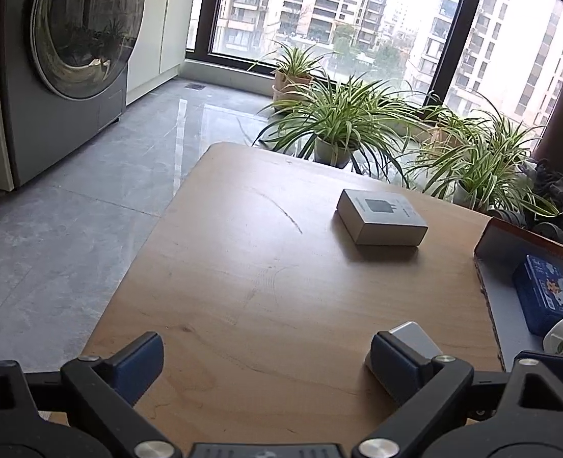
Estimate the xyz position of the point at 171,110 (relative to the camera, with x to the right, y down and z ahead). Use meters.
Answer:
(-0.440, -0.485, 1.449)

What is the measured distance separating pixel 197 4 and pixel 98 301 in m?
1.597

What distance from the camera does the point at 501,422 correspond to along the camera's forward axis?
2.34 inches

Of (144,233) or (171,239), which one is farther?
(144,233)

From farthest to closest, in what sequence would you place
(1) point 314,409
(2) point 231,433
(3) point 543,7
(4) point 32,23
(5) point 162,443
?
(3) point 543,7 → (4) point 32,23 → (1) point 314,409 → (2) point 231,433 → (5) point 162,443

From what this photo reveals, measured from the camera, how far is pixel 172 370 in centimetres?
21.0

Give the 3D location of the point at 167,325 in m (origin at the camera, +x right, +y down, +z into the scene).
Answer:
(-0.074, 0.062, 0.234)

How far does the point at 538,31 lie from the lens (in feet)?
4.589

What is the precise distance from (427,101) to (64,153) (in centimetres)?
163.2

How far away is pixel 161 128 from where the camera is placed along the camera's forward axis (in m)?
1.296

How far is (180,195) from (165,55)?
1.450 metres

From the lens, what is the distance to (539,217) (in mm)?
1158

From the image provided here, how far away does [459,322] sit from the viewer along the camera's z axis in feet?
0.971

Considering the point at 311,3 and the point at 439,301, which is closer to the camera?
the point at 439,301

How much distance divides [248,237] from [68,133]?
92.0cm

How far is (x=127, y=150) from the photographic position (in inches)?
44.53

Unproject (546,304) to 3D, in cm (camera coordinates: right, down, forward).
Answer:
(25.0, 6.6, 28.8)

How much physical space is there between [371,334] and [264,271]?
96 mm

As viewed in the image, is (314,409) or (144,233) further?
(144,233)

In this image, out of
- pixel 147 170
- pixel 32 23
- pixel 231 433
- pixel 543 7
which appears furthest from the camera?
pixel 543 7

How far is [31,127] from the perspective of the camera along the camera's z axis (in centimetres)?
79.5

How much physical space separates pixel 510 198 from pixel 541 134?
0.682m

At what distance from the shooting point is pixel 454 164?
1.098 m
